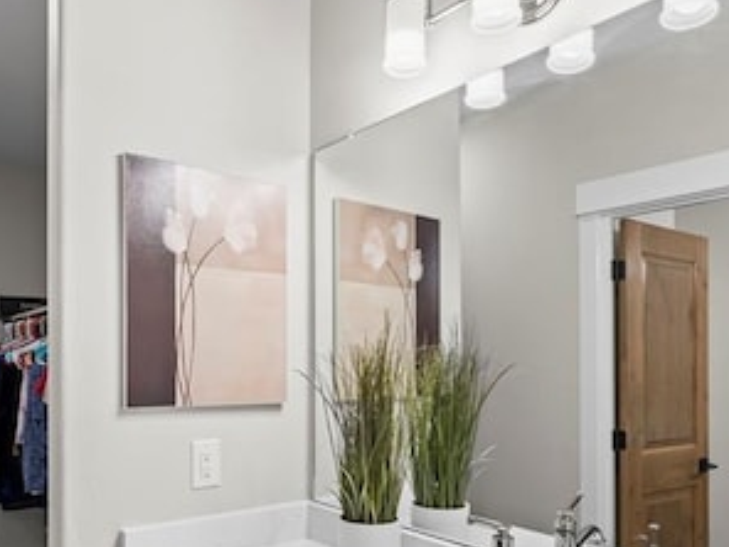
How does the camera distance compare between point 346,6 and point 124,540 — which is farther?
point 346,6

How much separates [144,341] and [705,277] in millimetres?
1164

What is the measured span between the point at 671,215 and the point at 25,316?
2.96m

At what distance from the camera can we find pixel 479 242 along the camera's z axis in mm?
1512

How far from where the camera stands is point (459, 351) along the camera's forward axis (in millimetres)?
1495

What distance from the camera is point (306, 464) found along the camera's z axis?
6.02 ft

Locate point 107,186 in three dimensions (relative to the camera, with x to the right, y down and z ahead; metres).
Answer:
(-0.59, -0.19, 1.56)

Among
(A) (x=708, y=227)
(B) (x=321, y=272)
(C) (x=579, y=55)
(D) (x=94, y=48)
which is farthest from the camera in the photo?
(B) (x=321, y=272)

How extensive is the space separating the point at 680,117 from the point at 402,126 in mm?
699

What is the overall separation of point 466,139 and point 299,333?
69 cm

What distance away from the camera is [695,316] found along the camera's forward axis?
3.68ft

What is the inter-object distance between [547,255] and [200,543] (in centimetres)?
106

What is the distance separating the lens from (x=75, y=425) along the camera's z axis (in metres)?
1.44

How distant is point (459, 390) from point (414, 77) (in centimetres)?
75

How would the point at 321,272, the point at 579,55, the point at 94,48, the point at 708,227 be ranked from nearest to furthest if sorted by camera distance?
1. the point at 708,227
2. the point at 579,55
3. the point at 94,48
4. the point at 321,272

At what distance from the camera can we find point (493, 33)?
1.46 meters

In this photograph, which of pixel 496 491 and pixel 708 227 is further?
pixel 496 491

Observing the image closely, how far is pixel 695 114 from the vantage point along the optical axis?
1.17m

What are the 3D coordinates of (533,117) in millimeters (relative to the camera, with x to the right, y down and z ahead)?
(336, -302, 1425)

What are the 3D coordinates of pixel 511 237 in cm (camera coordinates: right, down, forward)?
(30, -6, 145)

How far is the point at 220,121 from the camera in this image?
179cm

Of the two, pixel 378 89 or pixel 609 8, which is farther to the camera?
pixel 378 89

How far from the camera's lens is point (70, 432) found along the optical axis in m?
1.43
